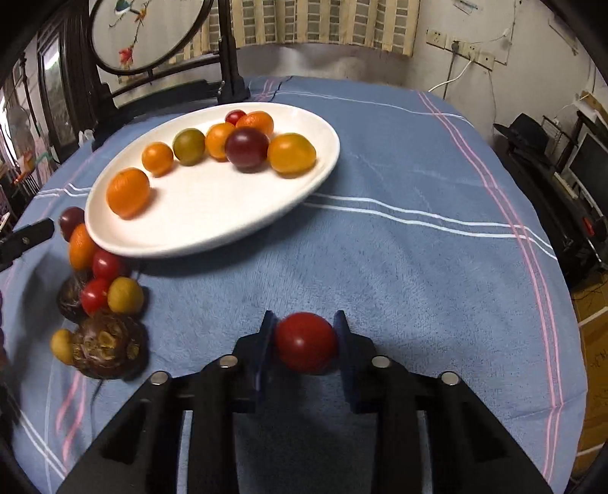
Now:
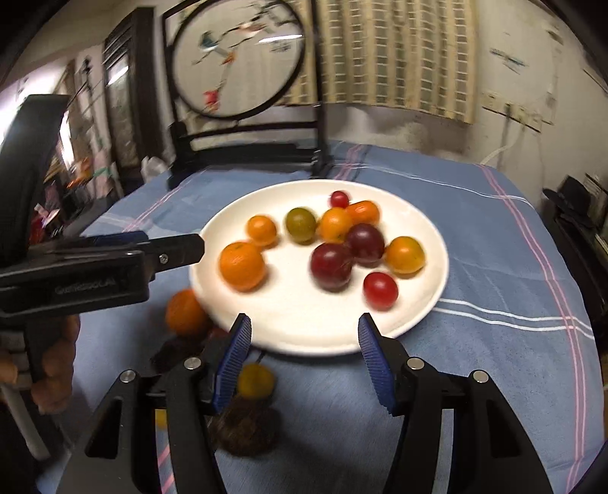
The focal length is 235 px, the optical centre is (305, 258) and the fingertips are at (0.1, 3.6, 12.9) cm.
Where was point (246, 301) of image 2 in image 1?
[131, 226]
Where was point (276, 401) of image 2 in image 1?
[147, 315]
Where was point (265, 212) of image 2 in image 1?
[160, 141]
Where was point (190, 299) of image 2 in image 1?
[83, 233]
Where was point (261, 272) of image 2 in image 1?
[144, 194]
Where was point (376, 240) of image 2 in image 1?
[256, 142]
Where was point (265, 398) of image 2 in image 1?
[134, 313]
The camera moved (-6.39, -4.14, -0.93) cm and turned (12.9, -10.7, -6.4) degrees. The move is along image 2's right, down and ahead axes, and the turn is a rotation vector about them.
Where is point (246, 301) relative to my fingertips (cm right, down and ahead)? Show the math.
In image 1: (131, 226)
Lens distortion: too large to triangulate
Estimated depth ≈ 20.0 cm
Right of the camera ≈ -5.2 cm
Down from the camera ≈ 3.8 cm
Offset = (right, down, depth) − fingertips = (-5.2, 3.8, 20.0) − (0.1, 3.6, 12.9) = (-5.3, 0.2, 7.1) cm
If I closed now, would that point be between the fingertips? no
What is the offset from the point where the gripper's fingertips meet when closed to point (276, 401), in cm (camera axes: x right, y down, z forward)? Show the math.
In image 1: (147, 315)
Lens distortion: too large to triangulate
Estimated depth ≈ 13.9 cm
Right of the camera ≈ -2.0 cm
Down from the camera ≈ 9.9 cm
Offset = (right, down, depth) − fingertips = (-2.0, 9.9, 13.9) − (0.1, 3.6, 12.9) = (-2.1, 6.3, 1.0) cm
If I closed now, would that point be between the fingertips? no
